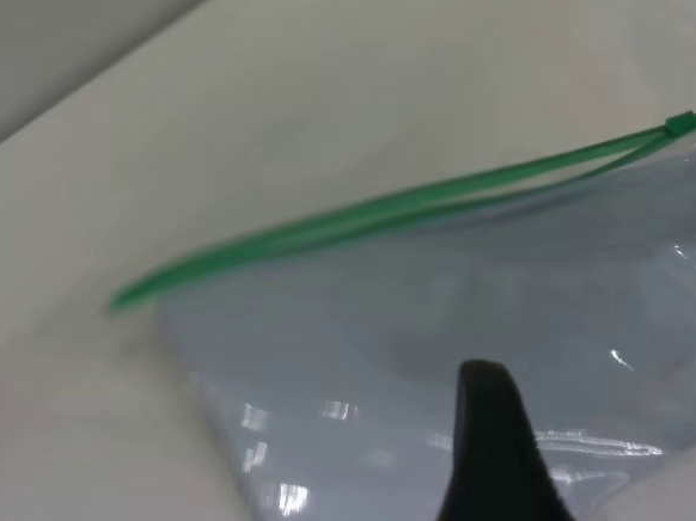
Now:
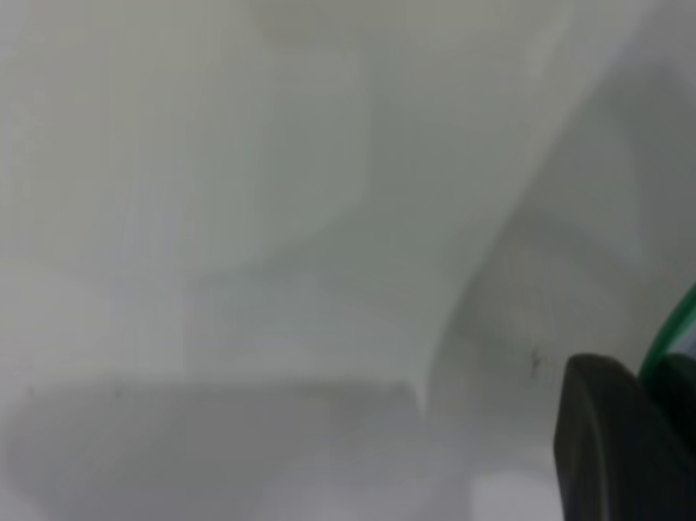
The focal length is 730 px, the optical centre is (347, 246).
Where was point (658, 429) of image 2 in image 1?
on the gripper
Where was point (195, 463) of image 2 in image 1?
[117, 446]
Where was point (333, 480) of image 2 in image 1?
[175, 473]
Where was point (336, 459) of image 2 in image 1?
[180, 464]
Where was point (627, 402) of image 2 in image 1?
on the gripper
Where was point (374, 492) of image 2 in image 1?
[192, 484]
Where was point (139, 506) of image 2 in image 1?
[86, 457]
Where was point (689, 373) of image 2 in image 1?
on the gripper
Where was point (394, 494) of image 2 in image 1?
[201, 487]
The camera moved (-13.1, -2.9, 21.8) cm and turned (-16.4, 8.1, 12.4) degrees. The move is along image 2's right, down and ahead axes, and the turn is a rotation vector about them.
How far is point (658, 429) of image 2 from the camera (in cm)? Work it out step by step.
Same point in image 1: it moves with the camera, so can't triangulate
Depth ~ 9.8 cm
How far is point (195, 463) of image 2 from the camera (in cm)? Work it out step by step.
Same point in image 1: (117, 446)
Lens distortion: small
Corrected for the turn = (117, 446) rotated by (16.4, -8.1, -12.4) degrees = (39, 294)
Parallax in y = 294 - 463 = -169 px
Pixels from centre = 294 - 246 = 48 px
Depth = (focal length * move down - pixels from centre * move ahead) / parallax = (730 * (-2.9) - 48 * 21.8) / (-169) = (-2117 - 1046.4) / (-169) = -3163.4 / (-169) = 18.7 cm
